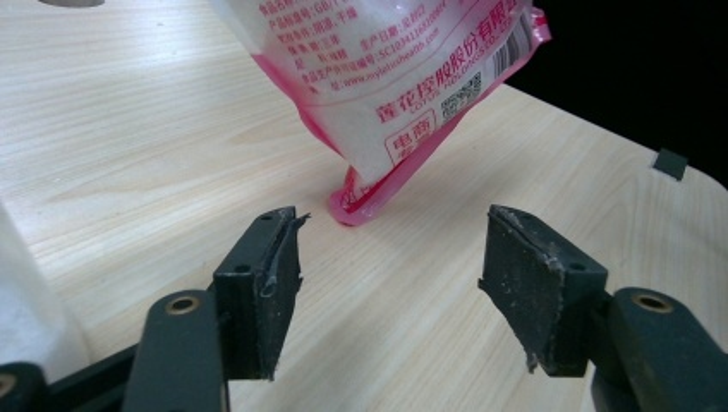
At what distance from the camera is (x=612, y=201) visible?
0.24m

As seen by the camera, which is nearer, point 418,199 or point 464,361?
point 464,361

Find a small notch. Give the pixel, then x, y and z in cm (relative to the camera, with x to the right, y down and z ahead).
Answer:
[670, 162], at (24.3, -3.5, 29.3)

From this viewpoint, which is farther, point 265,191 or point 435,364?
point 265,191

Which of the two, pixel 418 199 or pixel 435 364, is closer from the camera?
pixel 435 364

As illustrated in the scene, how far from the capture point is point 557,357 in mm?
73

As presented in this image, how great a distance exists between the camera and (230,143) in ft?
0.69

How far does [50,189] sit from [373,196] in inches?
5.50

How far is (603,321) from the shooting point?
67 mm

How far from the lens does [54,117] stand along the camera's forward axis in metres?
0.20

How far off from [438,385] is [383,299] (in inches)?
1.48

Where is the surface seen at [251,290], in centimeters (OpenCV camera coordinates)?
(-2.1, 1.6, 6.8)

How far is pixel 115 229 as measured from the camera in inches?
5.94

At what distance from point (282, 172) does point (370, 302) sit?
0.09 meters

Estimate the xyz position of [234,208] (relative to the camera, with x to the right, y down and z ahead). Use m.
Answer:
(-0.060, 0.001, 0.173)

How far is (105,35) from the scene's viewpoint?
0.924ft

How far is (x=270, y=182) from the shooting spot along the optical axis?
192 mm

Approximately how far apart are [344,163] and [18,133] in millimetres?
162
